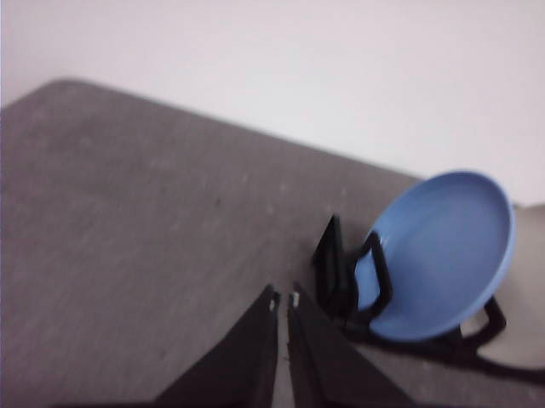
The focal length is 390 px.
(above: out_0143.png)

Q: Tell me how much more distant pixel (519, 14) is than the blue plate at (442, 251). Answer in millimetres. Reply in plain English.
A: About 222 mm further away.
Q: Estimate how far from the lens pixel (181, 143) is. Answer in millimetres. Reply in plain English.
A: 653 mm from the camera.
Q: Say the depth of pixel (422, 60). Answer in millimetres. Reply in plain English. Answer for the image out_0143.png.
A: About 694 mm.
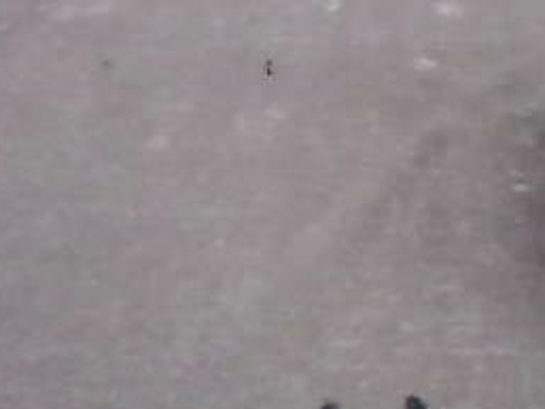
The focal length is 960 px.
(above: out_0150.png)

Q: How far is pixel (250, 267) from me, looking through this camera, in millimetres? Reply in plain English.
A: Roughly 336 mm.
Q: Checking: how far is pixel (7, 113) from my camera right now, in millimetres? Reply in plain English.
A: The camera is 426 mm from pixel (7, 113).
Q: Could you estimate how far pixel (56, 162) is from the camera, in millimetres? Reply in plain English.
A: I'd estimate 393 mm.
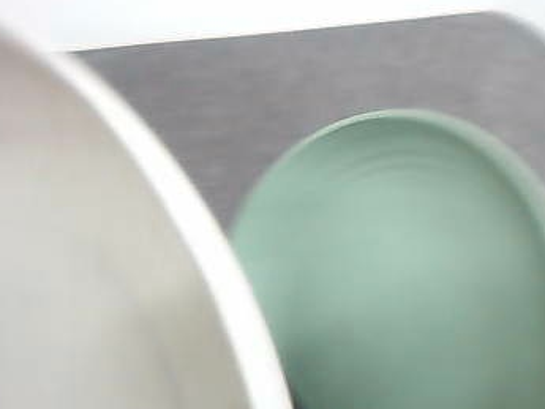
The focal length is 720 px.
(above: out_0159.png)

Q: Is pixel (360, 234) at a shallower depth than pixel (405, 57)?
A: yes
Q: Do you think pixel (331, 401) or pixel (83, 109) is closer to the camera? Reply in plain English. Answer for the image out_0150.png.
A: Pixel (331, 401), it seems.
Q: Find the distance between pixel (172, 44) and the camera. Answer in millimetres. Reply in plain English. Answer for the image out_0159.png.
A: 687 mm or so.
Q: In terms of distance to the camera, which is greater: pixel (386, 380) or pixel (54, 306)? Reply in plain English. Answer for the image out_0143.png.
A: Pixel (54, 306) is the farther one.
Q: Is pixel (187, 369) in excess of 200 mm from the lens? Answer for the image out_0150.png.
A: yes
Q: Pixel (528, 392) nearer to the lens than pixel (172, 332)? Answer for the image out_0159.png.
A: no
